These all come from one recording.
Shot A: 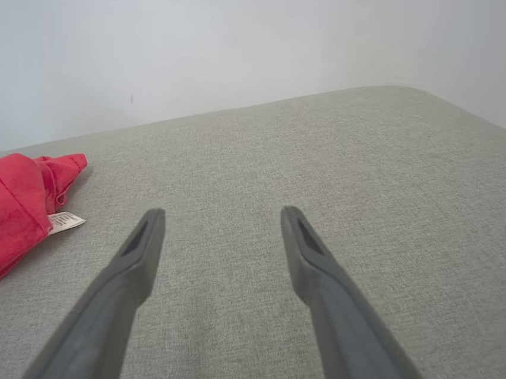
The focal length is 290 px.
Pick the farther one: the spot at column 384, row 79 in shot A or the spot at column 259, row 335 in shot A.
spot at column 384, row 79 in shot A
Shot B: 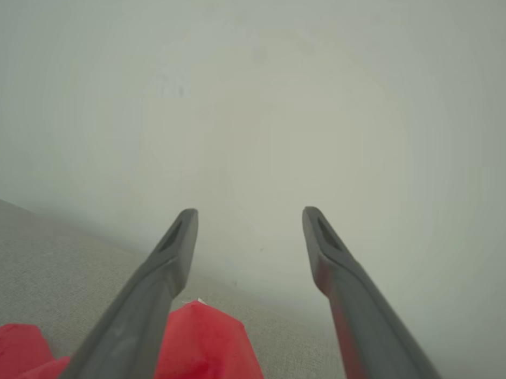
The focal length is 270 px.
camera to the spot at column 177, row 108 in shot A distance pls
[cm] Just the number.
58.5
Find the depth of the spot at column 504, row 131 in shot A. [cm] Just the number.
31.8
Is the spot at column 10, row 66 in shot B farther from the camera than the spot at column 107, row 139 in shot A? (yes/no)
yes
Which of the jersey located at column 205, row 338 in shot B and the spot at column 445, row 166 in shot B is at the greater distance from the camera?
spot at column 445, row 166 in shot B
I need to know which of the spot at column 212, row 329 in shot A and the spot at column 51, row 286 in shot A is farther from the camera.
spot at column 51, row 286 in shot A
